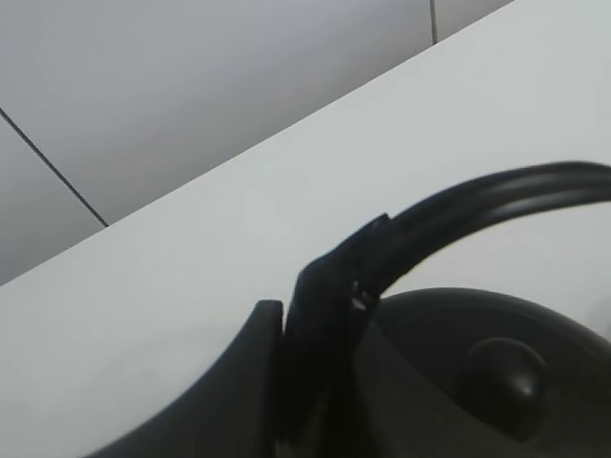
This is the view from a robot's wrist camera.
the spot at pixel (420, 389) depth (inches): 3
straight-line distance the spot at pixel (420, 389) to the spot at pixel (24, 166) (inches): 17
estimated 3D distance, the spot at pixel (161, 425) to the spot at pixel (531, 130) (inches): 12
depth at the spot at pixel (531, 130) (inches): 13
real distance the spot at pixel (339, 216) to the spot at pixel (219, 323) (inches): 4
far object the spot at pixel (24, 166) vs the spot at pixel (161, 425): spot at pixel (24, 166)
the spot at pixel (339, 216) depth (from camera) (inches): 13
